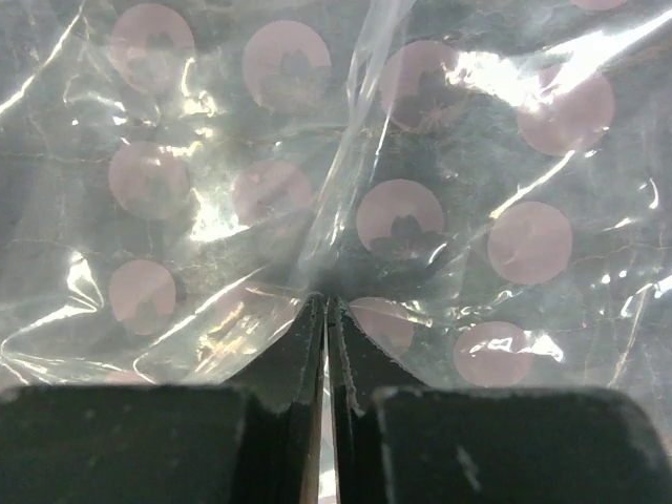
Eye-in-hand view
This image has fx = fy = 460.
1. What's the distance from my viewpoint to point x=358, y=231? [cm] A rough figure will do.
roughly 15 centimetres
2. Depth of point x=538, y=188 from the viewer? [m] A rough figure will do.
roughly 0.14 metres
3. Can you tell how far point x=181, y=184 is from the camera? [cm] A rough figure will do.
roughly 15 centimetres
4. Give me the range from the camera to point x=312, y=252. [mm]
roughly 149 millimetres
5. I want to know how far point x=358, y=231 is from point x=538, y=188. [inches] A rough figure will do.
roughly 2 inches
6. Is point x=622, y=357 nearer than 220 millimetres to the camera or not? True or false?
true
